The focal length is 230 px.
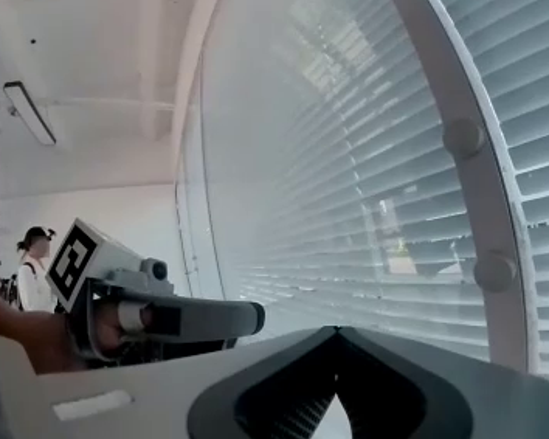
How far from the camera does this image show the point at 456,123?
16.7 centimetres

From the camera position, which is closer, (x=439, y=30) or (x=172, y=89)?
(x=439, y=30)

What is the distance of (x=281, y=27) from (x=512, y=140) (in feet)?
1.853

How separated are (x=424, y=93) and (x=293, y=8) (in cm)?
42.5

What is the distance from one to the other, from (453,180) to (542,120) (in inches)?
4.21

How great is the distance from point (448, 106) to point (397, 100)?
0.087m

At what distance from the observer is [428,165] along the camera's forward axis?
22.3 cm

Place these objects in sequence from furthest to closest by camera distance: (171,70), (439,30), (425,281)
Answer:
(171,70)
(425,281)
(439,30)

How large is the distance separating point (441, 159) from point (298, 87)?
337 millimetres

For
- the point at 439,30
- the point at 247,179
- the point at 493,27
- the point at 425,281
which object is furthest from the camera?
the point at 247,179

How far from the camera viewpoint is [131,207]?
3436 millimetres

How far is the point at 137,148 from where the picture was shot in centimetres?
346.2

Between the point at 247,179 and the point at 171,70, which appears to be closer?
the point at 247,179

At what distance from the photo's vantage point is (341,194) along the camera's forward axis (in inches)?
14.58

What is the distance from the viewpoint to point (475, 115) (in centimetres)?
15.0

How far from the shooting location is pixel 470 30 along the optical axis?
0.133 metres

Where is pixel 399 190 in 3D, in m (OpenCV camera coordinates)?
(0.156, -0.038, 0.267)

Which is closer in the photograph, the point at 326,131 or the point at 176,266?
the point at 326,131

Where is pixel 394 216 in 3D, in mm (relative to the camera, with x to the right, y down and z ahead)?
(156, -4, 279)

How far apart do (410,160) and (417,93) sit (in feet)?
0.270

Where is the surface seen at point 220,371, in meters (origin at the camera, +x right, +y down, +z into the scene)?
(-0.020, 0.049, 0.073)

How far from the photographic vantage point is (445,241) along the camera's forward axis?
0.213 meters

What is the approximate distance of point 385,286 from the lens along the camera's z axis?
1.003ft
